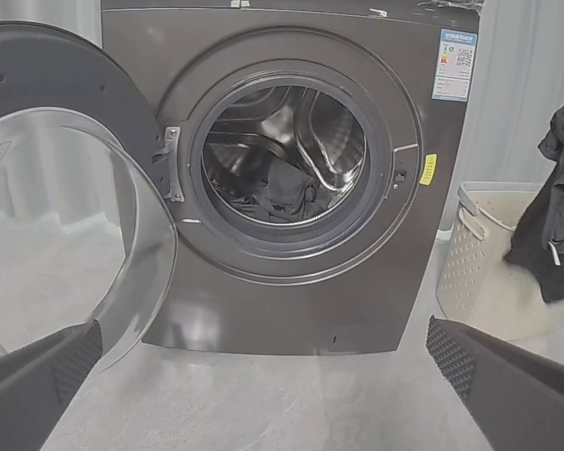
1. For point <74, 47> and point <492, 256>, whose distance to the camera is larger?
point <492, 256>
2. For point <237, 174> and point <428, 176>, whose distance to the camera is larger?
point <237, 174>
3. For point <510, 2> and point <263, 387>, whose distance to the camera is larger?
point <510, 2>
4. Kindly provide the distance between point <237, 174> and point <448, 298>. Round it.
roughly 66 cm
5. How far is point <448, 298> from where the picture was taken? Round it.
roughly 92 cm
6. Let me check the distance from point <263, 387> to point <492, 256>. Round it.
roughly 57 cm
